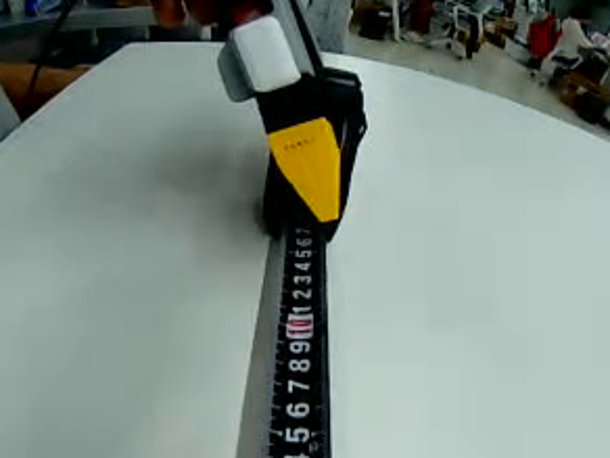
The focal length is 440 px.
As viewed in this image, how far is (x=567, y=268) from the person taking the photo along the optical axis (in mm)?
284

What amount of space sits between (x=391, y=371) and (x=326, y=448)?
2.60 inches

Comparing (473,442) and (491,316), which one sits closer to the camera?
(473,442)

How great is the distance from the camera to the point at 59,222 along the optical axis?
0.24 meters

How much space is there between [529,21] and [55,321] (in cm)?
587.7

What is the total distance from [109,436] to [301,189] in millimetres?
140

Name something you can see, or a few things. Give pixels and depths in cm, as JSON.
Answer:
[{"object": "case", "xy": [306, 166], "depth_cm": 21.0}]

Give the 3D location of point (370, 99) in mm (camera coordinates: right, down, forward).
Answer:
(69, -143, 462)

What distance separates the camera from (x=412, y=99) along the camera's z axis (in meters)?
0.49

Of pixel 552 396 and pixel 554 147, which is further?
pixel 554 147

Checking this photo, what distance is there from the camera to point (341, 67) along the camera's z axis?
21.26 inches

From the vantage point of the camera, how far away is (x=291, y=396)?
0.15 metres

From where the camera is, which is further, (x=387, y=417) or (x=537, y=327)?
(x=537, y=327)

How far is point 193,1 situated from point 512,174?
31.4cm

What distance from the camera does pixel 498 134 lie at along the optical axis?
1.523ft

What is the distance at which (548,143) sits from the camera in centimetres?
49.3

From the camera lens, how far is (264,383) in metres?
0.17

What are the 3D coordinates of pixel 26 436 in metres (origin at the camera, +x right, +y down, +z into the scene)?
(-0.114, 0.075, 0.137)
